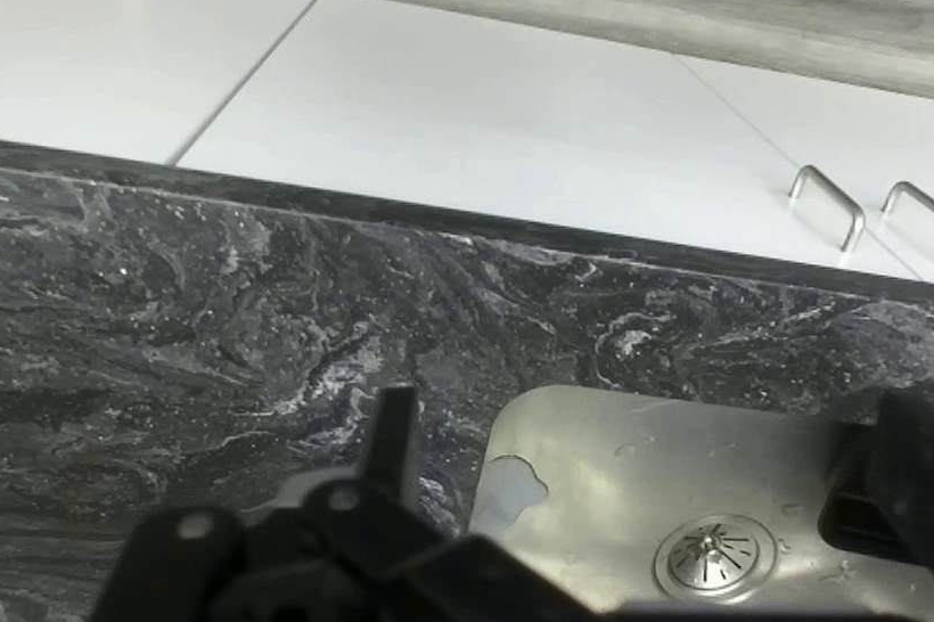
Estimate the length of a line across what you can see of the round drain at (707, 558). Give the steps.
Physical span ≈ 11.7 cm
Edge pixels: (655, 558), (775, 558)
Span in pixels = 775 - 655 = 120 px
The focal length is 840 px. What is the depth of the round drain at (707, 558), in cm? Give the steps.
Depth = focal length * physical span / span in pixels = 840 * 11.7 / 120 = 81.9 cm
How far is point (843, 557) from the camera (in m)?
0.809
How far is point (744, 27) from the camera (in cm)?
122.6
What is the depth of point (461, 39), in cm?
98.9
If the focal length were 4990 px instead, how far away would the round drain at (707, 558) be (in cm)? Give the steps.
Depth = focal length * physical span / span in pixels = 4990 * 11.7 / 120 = 486.5 cm
